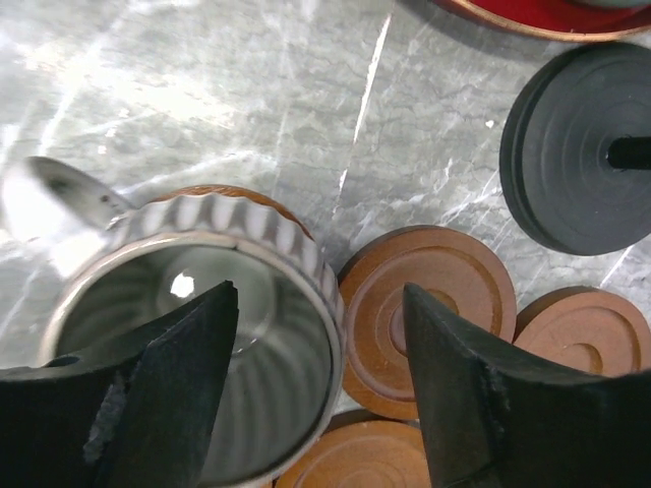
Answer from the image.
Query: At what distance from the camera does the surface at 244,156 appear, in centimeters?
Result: 19.1
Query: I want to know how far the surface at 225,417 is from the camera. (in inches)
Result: 6.2
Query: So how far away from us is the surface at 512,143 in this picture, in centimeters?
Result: 20.7
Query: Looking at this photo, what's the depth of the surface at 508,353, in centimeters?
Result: 8.3
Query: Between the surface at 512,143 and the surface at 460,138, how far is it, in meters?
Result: 0.027
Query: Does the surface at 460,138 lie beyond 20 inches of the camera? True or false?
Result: False.
